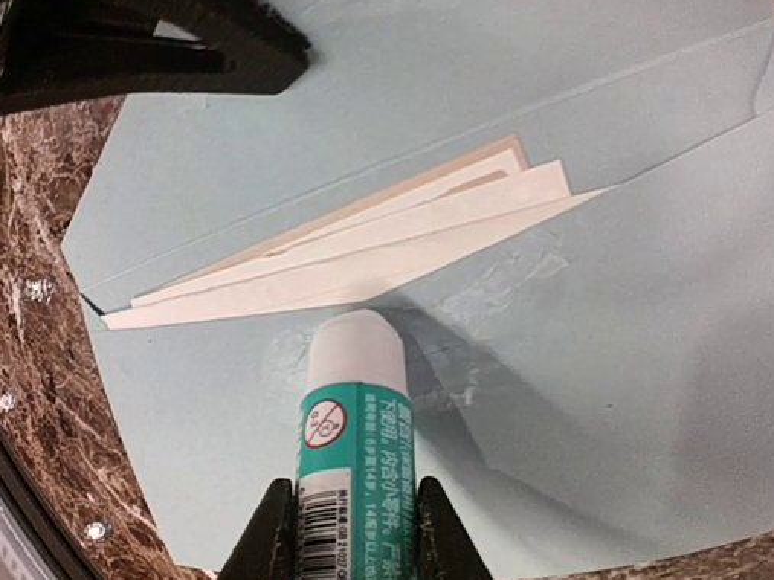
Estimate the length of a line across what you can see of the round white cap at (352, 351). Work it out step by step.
True size: about 2.0 cm
Edge pixels: (309, 351), (404, 352)
Size in the image = sqrt((404 - 309)^2 + (352 - 351)^2) = 95 px
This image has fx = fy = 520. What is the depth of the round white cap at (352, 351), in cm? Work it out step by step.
Distance from the camera = focal length * true size / size in the image = 520 * 2.0 / 95 = 10.9 cm
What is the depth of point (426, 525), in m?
0.075
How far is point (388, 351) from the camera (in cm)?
10.6
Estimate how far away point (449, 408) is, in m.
0.115
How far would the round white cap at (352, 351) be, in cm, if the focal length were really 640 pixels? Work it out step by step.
Distance from the camera = focal length * true size / size in the image = 640 * 2.0 / 95 = 13.5 cm
